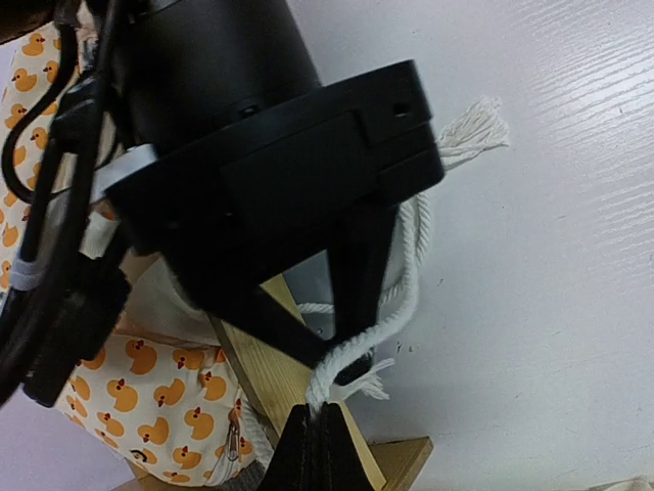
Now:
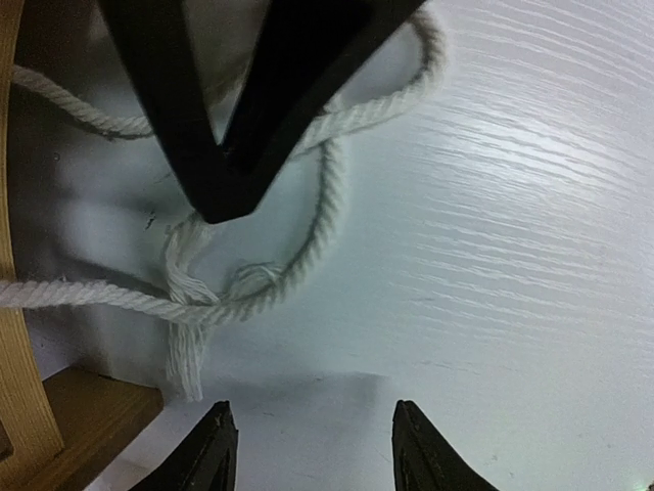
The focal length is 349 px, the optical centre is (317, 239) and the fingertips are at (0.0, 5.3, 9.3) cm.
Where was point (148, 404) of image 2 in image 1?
[425, 446]
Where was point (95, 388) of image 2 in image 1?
[388, 450]
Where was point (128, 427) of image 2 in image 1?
[417, 461]
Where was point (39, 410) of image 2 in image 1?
[373, 466]
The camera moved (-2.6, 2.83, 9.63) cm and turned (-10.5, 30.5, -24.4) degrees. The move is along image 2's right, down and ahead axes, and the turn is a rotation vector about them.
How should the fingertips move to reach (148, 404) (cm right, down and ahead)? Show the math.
In image 1: (425, 446)
Lens distortion: too large to triangulate
Estimated depth ≈ 12.0 cm
Right of the camera ≈ -6.9 cm
Down from the camera ≈ 6.7 cm
Offset = (right, down, depth) - fingertips = (-6.9, 6.7, 12.0) - (0.0, 5.3, 9.3) = (-6.9, 1.4, 2.7) cm
Between the fingers? no
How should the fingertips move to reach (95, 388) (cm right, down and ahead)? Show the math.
In image 1: (388, 450)
Lens distortion: too large to triangulate
Estimated depth ≈ 12.3 cm
Right of the camera ≈ -9.8 cm
Down from the camera ≈ 6.6 cm
Offset = (right, down, depth) - fingertips = (-9.8, 6.6, 12.3) - (0.0, 5.3, 9.3) = (-9.8, 1.3, 3.0) cm
Between the fingers? no
